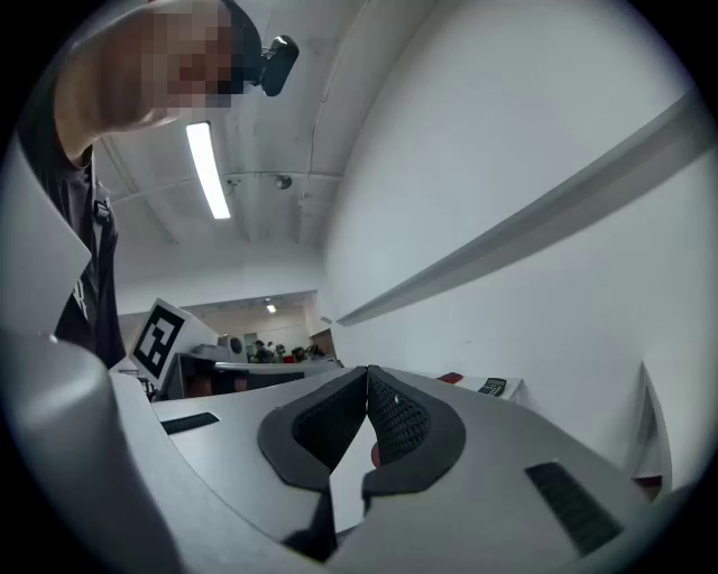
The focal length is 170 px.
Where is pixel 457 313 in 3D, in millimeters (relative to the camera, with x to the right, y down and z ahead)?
(550, 166, 893)

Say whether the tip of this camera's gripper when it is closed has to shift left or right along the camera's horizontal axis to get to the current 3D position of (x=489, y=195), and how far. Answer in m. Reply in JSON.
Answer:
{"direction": "right", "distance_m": 0.516}

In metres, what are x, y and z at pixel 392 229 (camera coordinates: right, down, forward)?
(0.215, -0.387, 1.144)

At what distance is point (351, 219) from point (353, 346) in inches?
66.33

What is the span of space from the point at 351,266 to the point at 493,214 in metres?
1.448

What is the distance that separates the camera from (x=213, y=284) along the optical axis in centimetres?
212.6

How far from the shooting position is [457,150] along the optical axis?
0.608 meters

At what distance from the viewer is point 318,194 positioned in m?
2.016

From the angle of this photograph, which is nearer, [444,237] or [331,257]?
[444,237]

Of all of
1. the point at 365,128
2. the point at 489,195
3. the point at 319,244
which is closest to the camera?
the point at 489,195

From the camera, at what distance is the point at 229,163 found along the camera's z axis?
1231 mm

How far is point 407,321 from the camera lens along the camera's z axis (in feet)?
4.239

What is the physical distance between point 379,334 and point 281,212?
7.013ft

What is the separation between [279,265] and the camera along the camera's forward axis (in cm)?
273.6

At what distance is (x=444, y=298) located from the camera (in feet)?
3.174

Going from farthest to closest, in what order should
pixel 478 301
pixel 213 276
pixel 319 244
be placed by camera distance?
1. pixel 319 244
2. pixel 213 276
3. pixel 478 301

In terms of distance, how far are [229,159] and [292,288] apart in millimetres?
2004

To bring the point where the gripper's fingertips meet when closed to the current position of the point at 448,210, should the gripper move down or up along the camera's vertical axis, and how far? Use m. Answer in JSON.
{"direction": "up", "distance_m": 0.413}

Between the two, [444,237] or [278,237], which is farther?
[278,237]

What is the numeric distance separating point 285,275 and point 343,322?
1272mm

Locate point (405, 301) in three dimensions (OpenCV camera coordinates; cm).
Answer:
(34.5, 12.9, 129.7)

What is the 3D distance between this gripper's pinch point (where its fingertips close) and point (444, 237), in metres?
0.837

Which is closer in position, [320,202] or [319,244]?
[320,202]

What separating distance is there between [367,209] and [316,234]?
1722mm

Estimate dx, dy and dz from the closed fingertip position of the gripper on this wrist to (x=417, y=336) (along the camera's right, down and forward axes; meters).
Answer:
(0.429, 0.339, 1.096)

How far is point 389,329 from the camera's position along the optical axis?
1.522m

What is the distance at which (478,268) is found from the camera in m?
0.752
